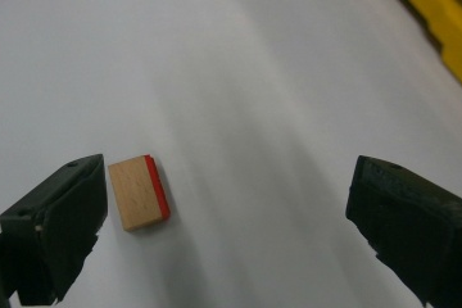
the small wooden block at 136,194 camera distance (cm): 14
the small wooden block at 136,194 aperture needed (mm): 24
